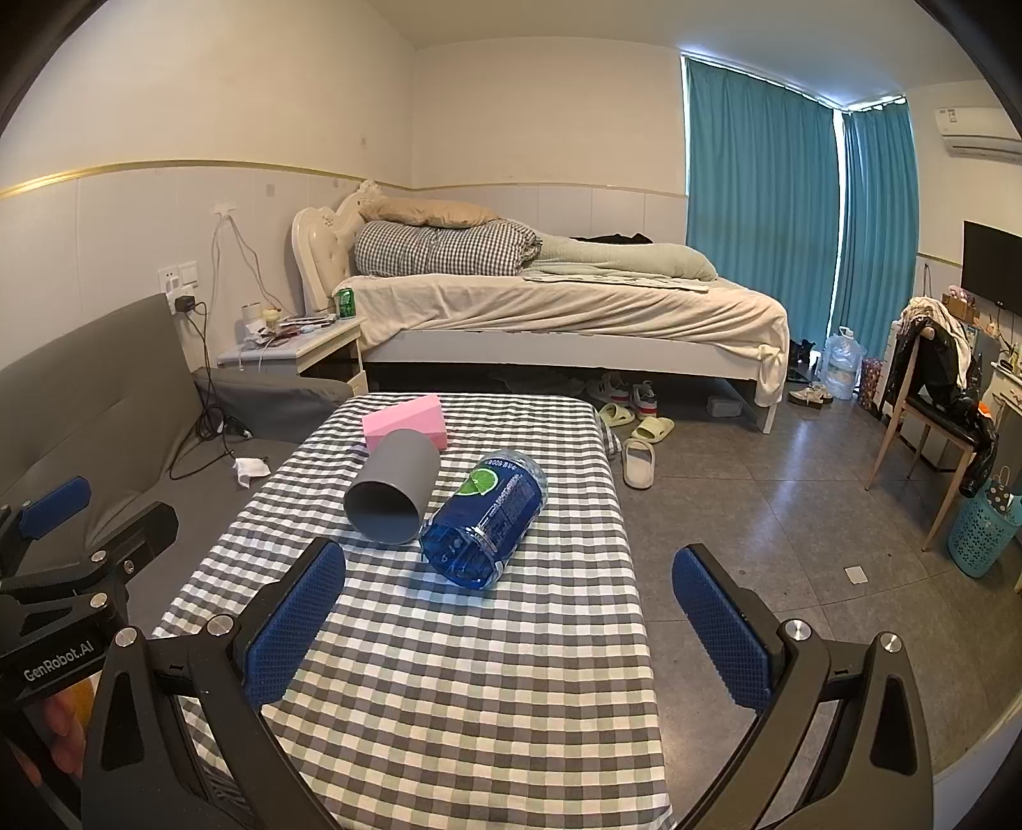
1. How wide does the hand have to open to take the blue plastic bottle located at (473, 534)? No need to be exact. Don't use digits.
Six centimetres
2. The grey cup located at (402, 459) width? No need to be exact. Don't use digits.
Six centimetres
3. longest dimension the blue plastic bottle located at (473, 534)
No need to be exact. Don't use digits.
Twelve centimetres
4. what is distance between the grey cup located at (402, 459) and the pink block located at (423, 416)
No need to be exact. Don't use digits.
Twelve centimetres
